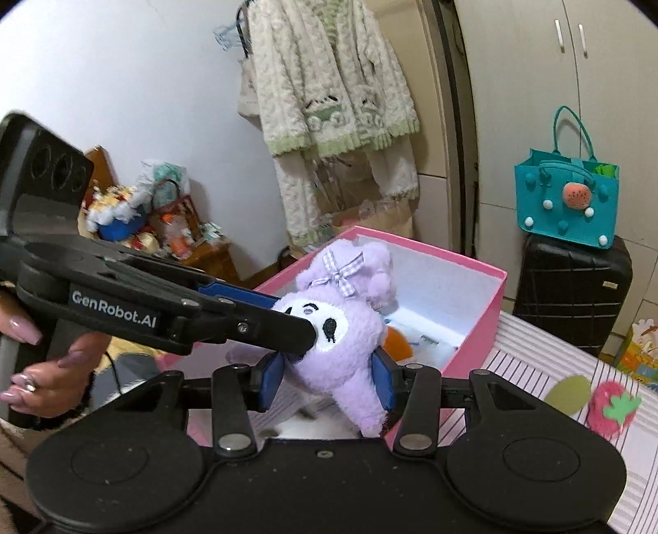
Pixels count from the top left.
[request] Measured from the camera, is the spot at (199, 77) farther than the striped table at (547, 357)? True or false?
[reply] True
[request] Give me the direct distance from the striped table at (547, 357) to the spot at (470, 313).
[reply] ~11.4 cm
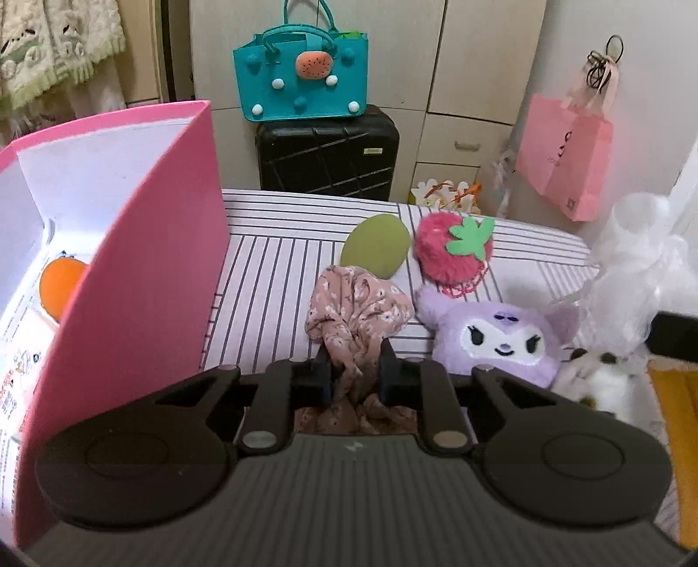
[request] Measured from the camera, is the pink box at (144, 262) farther than the striped table at (271, 279)? True or false?
[reply] False
[request] Give me the direct distance from the pink box at (144, 262) to the spot at (389, 330).
[reply] ~11.0 cm
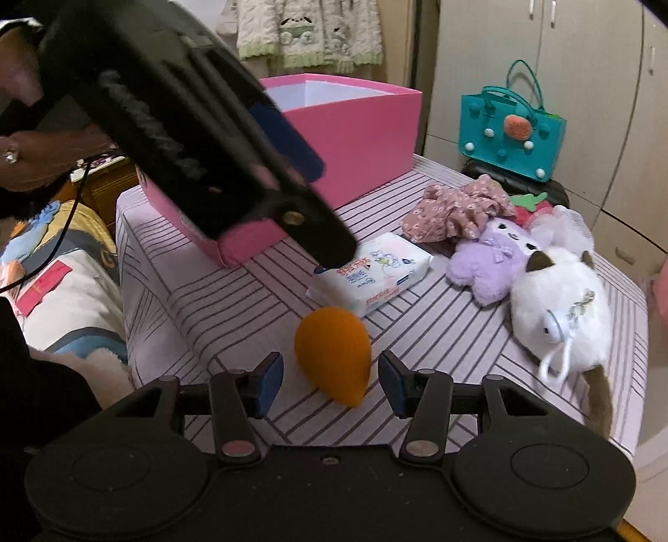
[request] Measured from the camera, is the spot at (473, 218) farther than the orange teardrop sponge at (334, 355)? True or false?
[reply] True
[request] Give me the direct distance from the orange teardrop sponge at (334, 355) to the spot at (265, 148).
[reply] ~9.9 cm
